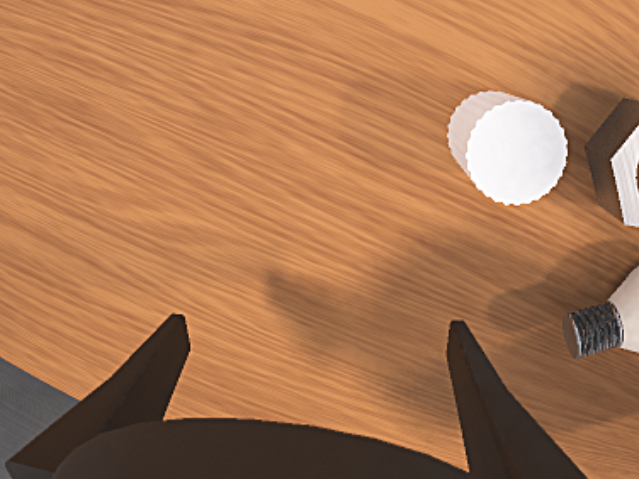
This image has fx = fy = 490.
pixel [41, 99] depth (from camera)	15.4 centimeters
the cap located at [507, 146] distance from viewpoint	11.7 centimeters
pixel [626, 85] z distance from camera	13.4 centimeters
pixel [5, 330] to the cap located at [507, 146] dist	21.9 centimeters
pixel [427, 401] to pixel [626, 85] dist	14.0 centimeters
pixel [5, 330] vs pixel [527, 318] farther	pixel [5, 330]
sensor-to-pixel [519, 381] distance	17.9 centimeters
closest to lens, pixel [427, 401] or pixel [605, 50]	pixel [605, 50]
